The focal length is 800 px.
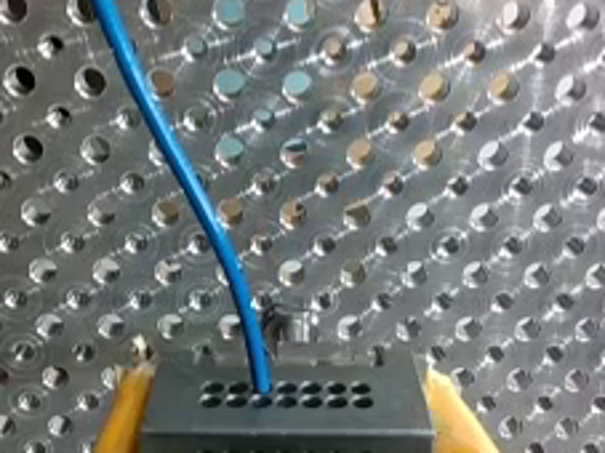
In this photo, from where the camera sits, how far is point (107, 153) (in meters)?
0.25

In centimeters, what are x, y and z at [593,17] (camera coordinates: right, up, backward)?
(8.3, 5.9, -23.8)

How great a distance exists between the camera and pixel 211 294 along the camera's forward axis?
0.865 feet

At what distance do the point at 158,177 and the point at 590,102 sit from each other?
132mm

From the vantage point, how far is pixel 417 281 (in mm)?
267

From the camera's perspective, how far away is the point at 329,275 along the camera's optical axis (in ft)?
0.86

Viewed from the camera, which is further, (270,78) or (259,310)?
(259,310)

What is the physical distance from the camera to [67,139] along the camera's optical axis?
9.50 inches

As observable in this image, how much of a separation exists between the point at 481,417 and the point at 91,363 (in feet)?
0.46

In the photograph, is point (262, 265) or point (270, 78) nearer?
point (270, 78)

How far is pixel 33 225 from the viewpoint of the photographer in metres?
0.25

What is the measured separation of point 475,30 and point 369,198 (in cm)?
5.8

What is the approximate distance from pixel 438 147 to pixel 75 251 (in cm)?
11.8

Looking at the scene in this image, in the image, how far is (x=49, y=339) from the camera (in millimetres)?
266

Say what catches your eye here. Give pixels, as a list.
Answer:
- blue cable (174, 166)
- grey connector (286, 403)

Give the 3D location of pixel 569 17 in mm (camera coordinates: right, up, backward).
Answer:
(76, 59, -237)

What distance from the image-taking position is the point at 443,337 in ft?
0.90
